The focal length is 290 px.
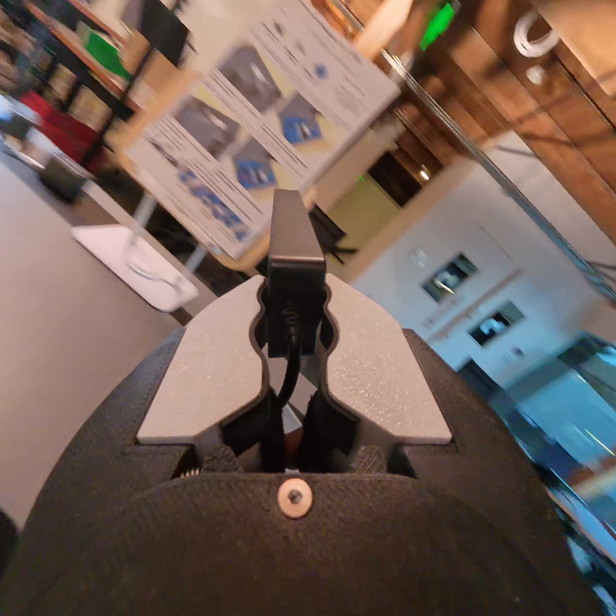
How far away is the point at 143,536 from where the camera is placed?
0.04m

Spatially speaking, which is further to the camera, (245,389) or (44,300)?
(44,300)

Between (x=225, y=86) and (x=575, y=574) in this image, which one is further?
(x=225, y=86)

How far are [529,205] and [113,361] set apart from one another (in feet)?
16.64

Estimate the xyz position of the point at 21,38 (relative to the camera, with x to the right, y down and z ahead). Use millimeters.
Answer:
(-2331, -2186, 2168)

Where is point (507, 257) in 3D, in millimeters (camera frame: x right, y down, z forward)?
(2987, -769, 4545)

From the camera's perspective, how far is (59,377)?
0.33m

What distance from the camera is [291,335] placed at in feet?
0.36

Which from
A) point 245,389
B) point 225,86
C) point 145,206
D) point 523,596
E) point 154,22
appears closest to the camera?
point 523,596

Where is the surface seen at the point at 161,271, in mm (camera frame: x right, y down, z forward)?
(-322, -80, 622)

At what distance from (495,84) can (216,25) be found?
365.6 cm

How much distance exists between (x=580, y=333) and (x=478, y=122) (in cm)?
362.6

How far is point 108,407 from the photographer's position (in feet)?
0.22

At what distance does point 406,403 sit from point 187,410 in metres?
0.05

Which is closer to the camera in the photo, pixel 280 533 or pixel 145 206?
pixel 280 533

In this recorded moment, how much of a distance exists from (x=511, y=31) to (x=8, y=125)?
4.22m

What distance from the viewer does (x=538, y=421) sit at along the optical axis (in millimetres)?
4602

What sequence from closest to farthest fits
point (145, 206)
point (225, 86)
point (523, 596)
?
point (523, 596), point (225, 86), point (145, 206)

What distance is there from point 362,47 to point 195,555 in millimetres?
3114

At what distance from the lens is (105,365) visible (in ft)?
1.27

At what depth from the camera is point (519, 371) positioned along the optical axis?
200.92 inches

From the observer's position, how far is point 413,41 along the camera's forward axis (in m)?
2.98

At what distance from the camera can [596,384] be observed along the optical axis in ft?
14.41
